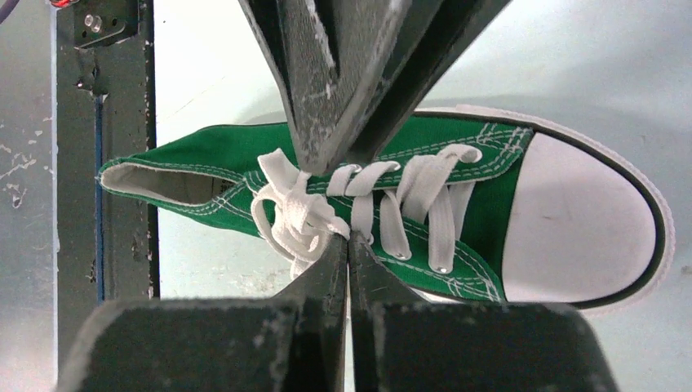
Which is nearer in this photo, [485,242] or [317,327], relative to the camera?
[317,327]

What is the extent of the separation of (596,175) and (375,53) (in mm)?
108

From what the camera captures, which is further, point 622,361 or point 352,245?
point 622,361

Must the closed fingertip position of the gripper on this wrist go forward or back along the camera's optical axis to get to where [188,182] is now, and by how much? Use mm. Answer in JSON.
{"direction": "forward", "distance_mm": 39}

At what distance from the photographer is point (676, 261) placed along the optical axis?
15.0 centimetres

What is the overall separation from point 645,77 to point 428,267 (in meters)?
0.130

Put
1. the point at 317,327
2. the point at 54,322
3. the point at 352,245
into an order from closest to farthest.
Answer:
the point at 317,327 → the point at 352,245 → the point at 54,322

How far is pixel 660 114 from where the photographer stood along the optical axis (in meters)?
0.153

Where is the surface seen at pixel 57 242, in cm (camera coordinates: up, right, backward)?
(-4.3, -26.9, -32.1)

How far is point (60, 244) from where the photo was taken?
318mm

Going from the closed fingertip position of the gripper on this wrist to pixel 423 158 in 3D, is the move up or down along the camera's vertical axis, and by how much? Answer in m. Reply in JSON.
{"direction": "up", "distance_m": 0.033}

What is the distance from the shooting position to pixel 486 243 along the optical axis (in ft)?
0.456

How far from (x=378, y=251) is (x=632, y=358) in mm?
125

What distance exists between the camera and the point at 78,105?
313 mm

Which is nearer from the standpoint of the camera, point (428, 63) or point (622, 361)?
point (428, 63)

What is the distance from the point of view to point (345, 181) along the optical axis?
15.2 centimetres

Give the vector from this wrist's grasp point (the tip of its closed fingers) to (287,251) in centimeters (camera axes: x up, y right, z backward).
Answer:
(-0.6, -2.5, 0.0)

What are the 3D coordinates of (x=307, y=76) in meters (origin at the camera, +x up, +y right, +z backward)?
(0.032, -0.011, -0.094)

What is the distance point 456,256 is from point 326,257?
0.056 m

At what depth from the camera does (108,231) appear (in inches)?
11.64

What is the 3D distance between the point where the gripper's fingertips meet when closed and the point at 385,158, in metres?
0.044

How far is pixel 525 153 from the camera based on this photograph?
0.141 m

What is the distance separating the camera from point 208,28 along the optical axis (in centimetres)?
26.0

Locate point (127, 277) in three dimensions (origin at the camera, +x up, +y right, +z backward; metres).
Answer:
(-0.066, -0.181, -0.285)

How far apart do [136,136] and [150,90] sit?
0.040 meters

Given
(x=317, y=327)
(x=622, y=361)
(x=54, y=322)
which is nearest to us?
(x=317, y=327)

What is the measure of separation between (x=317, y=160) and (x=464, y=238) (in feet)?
0.243
